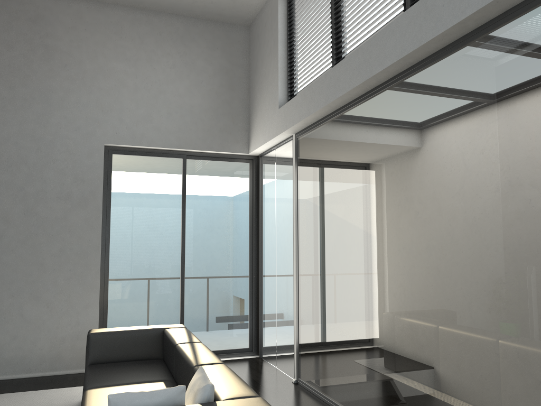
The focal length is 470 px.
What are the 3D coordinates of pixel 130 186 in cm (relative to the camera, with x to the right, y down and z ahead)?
(-177, -21, 590)

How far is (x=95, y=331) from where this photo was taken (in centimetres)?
436

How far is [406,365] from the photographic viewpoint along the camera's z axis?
3.24 metres

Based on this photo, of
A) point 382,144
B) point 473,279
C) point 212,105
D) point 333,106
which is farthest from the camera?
point 212,105

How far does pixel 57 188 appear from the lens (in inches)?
217

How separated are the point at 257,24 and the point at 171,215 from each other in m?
2.75

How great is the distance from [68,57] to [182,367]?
415 centimetres

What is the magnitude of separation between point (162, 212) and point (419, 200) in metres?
3.72

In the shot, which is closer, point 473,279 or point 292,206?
point 473,279

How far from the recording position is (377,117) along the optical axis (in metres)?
3.68

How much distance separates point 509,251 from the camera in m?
2.46

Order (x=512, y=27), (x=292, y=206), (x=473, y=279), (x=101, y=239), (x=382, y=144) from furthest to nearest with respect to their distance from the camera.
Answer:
(x=101, y=239), (x=292, y=206), (x=382, y=144), (x=473, y=279), (x=512, y=27)

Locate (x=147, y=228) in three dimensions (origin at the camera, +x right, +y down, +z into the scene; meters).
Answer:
(-1.56, 0.32, 5.92)

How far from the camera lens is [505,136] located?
8.20 ft

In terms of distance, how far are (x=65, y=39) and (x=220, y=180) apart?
255cm

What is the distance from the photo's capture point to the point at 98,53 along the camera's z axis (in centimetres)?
581

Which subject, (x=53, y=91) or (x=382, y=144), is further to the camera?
(x=53, y=91)

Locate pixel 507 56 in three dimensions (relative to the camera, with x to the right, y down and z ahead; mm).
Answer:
(1269, -783, 2503)

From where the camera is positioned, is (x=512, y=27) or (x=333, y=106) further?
(x=333, y=106)

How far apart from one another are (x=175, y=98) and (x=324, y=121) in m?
2.40

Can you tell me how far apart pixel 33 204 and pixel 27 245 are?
1.54 feet

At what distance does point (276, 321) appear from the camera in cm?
564

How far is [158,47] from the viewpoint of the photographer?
607 centimetres
